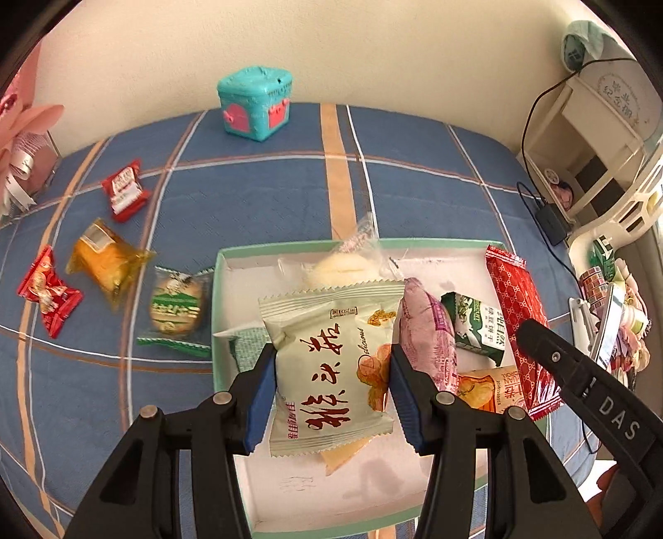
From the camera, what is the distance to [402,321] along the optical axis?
186mm

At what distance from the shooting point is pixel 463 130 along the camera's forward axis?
39.1 cm

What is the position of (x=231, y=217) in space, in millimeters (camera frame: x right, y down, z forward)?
(-99, -67, 234)

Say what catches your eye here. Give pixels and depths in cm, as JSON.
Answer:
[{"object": "purple packet", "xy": [427, 332], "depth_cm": 16.6}, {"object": "green-wrapped biscuit", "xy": [176, 307], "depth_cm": 17.6}, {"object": "green packet", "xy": [477, 328], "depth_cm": 19.4}, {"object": "box", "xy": [220, 290], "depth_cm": 18.3}, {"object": "blue plaid bed", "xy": [257, 199], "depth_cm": 24.6}, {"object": "cream pastry packet", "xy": [327, 369], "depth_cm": 10.4}]

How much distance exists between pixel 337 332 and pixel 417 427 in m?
0.053

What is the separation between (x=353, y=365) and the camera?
10.5cm

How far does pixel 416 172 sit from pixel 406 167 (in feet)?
0.049

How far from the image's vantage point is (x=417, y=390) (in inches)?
3.22

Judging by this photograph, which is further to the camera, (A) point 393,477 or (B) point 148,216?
(B) point 148,216

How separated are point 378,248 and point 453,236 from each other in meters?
0.137

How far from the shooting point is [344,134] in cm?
30.9

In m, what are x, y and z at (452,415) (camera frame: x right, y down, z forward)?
(0.038, 0.041, 0.066)

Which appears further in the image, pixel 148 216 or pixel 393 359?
pixel 148 216

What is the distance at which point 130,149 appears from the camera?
0.264 metres

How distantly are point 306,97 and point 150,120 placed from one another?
303 millimetres

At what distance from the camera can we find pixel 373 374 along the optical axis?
106mm

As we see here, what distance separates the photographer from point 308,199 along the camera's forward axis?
25.3 cm
